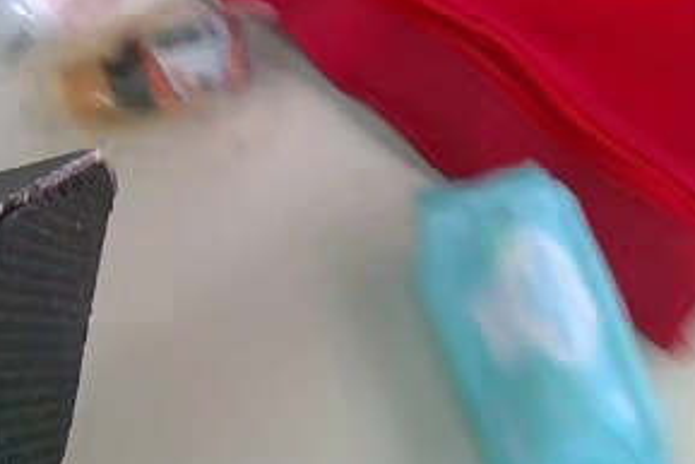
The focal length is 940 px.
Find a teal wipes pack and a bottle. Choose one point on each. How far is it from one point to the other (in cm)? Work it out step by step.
Teal wipes pack: at (515, 284), depth ≈ 24.3 cm
Bottle: at (179, 56), depth ≈ 30.6 cm
Gap across the image ≈ 11.6 cm
Depth gap = 30.6 − 24.3 = 6.3 cm
Straight-line distance = √(gap across the image² + depth gap²) = √(11.6² + 6.3²) = 13.2 cm
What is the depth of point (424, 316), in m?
0.260
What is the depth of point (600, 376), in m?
0.224
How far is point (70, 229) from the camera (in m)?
0.090
